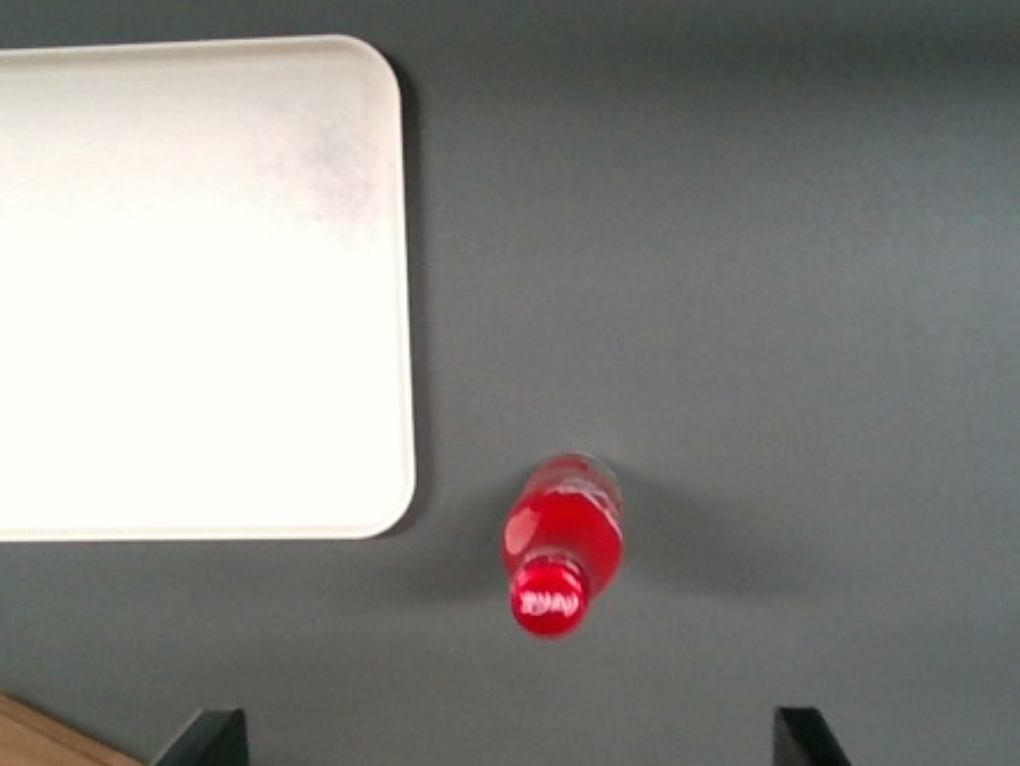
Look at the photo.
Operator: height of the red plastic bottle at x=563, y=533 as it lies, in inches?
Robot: 7.2 inches.
